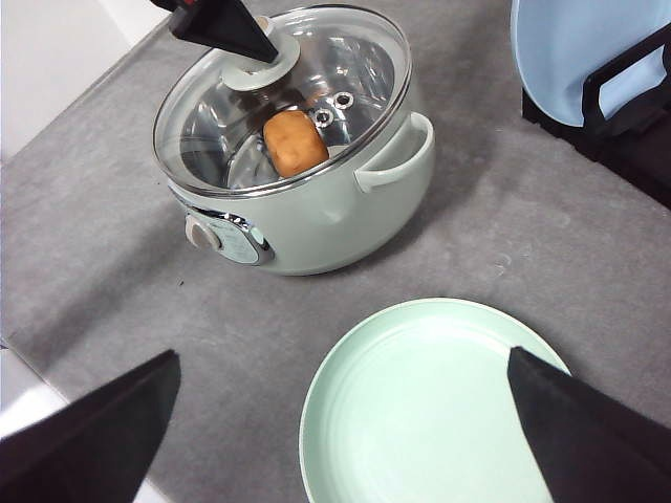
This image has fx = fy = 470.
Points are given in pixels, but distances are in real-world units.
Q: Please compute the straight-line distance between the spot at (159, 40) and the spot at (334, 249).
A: about 66.6 centimeters
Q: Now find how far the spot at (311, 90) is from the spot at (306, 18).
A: about 6.8 centimeters
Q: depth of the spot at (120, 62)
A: about 84.9 centimeters
